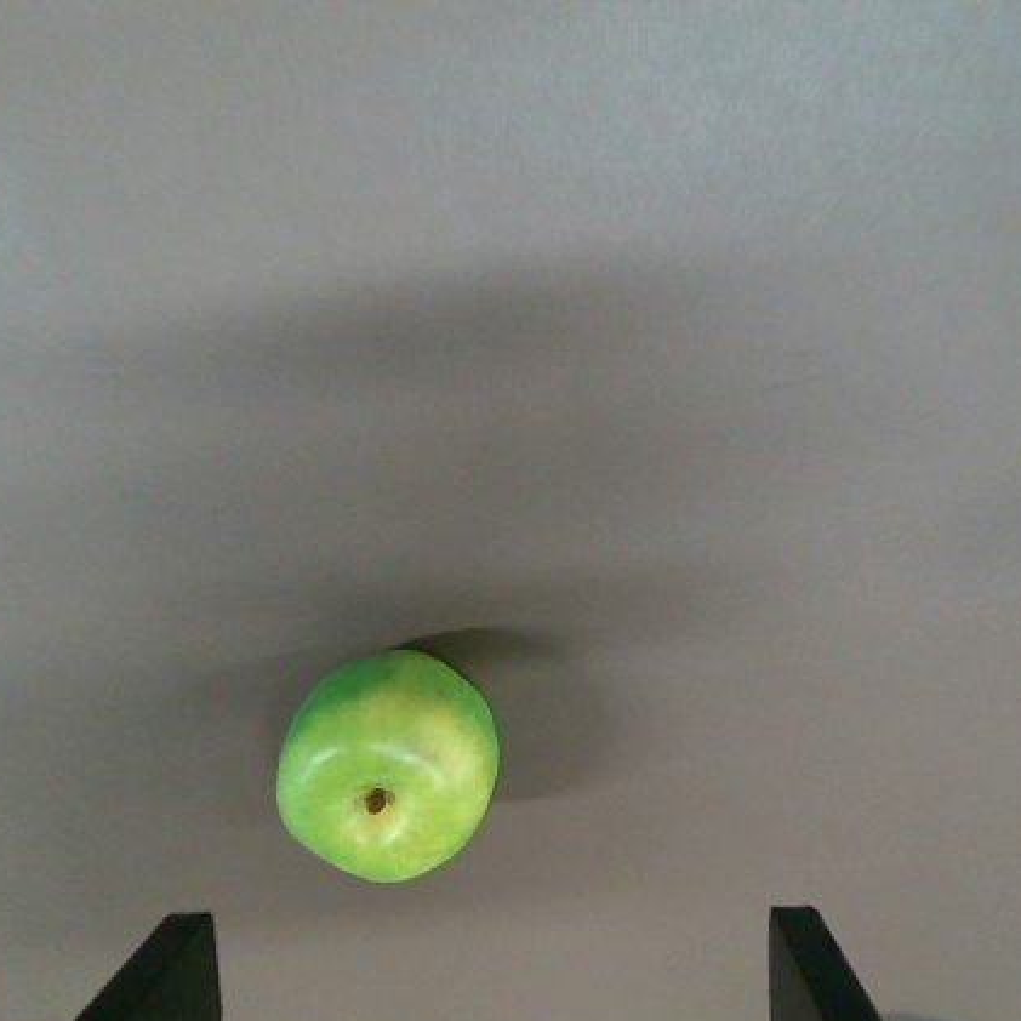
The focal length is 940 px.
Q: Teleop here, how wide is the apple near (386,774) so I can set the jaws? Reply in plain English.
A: The physical width of the apple near (386,774) comes out to 7.4 cm.
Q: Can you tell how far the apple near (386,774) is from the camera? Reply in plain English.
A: The apple near (386,774) sits 32.2 cm from the camera.
